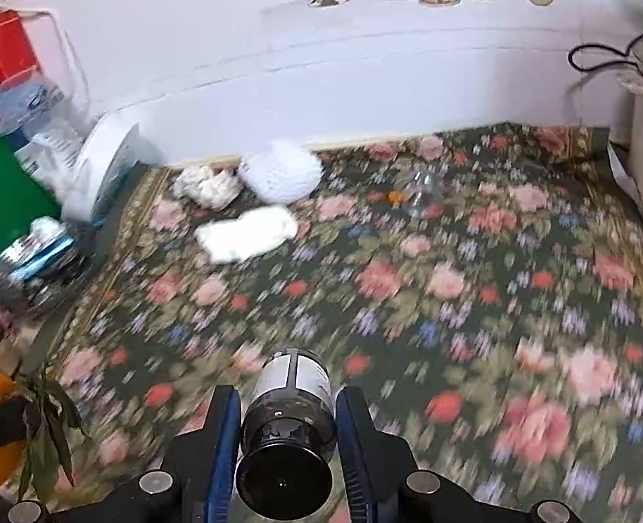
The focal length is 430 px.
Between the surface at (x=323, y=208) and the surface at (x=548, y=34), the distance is 381 mm.
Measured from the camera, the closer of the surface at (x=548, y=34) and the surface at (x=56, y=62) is the surface at (x=548, y=34).
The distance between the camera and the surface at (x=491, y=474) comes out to 257 mm.
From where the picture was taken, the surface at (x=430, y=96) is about 534 mm away.
